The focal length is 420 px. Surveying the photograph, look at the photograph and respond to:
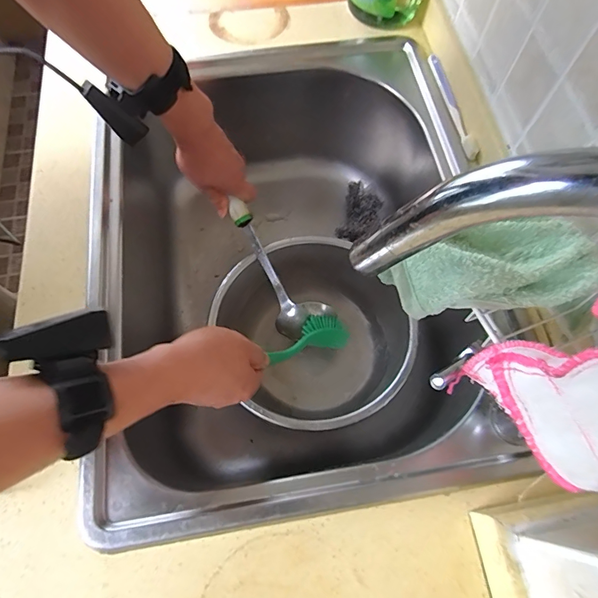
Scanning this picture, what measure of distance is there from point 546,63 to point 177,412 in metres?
0.587

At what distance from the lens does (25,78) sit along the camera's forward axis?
1.706 m

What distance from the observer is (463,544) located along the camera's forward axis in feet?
1.206

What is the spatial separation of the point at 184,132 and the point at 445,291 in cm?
34.7

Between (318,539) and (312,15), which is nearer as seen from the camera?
(318,539)

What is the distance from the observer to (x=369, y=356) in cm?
61.9

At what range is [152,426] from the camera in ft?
1.770

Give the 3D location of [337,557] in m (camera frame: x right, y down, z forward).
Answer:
(0.033, 0.224, 0.363)

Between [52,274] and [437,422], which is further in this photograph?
[437,422]

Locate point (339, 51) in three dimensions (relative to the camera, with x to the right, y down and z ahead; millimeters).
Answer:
(61, -370, 627)

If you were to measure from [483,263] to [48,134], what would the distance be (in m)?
0.561

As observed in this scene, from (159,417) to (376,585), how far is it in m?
0.330

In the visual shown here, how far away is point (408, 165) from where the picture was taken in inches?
26.89

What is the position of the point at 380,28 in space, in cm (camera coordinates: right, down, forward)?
(12.4, -41.4, 64.1)

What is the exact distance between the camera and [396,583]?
356 mm

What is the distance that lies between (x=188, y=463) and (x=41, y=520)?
18.3 cm

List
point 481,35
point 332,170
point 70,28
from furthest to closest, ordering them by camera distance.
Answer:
point 332,170 → point 481,35 → point 70,28

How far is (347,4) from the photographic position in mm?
654

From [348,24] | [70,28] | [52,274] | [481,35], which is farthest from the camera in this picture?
[348,24]

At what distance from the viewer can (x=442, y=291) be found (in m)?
0.326

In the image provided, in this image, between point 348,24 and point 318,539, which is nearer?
point 318,539

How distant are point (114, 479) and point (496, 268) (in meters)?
0.377

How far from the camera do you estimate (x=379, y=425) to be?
60.0 cm
